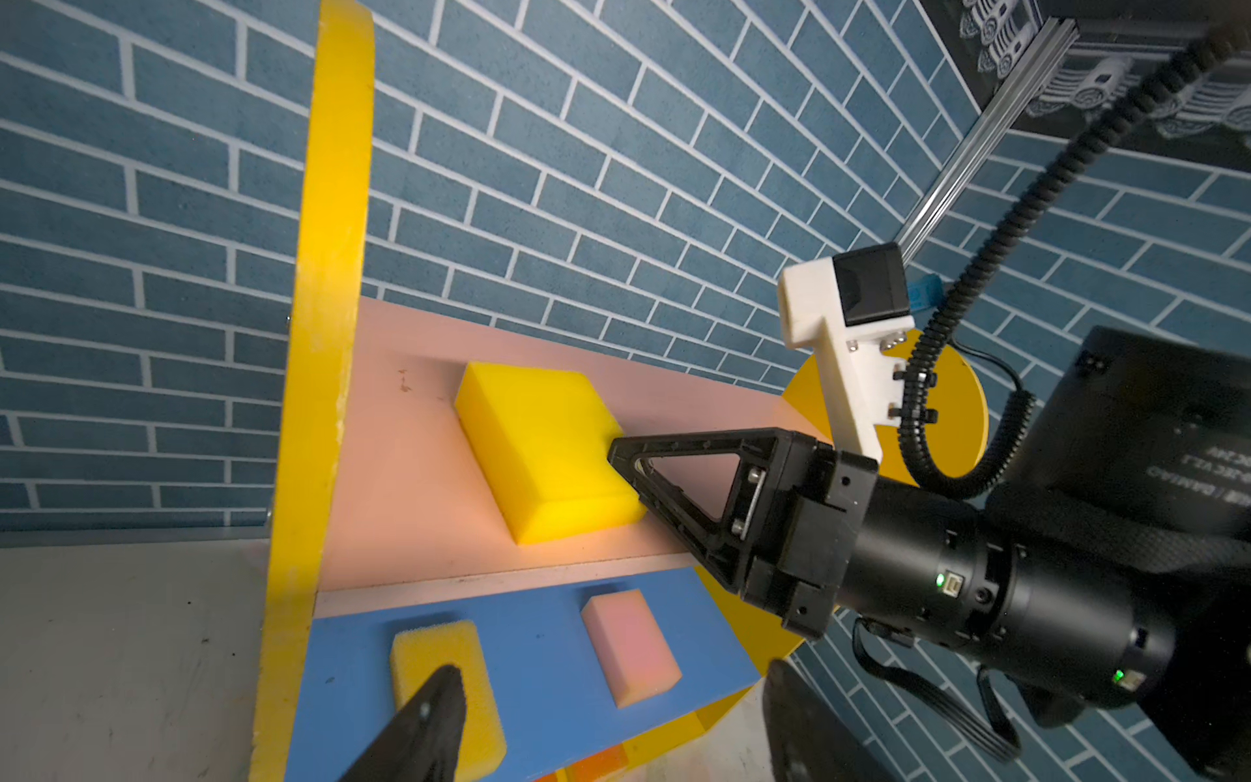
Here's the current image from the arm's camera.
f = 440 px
Question: What's the pink sponge at pixel (636, 658)'s width?
A: 0.04 metres B: 0.08 metres
Answer: B: 0.08 metres

Question: how wide would u say the yellow sponge at pixel (541, 427) is
A: 0.07 metres B: 0.13 metres
Answer: A: 0.07 metres

Question: distance camera the pink sponge at pixel (636, 658)
A: 0.45 metres B: 1.71 metres C: 0.87 metres
Answer: A: 0.45 metres

Question: Guess how far the blue board at pixel (562, 718) is from the lens.
A: 0.73 metres B: 0.40 metres
Answer: B: 0.40 metres

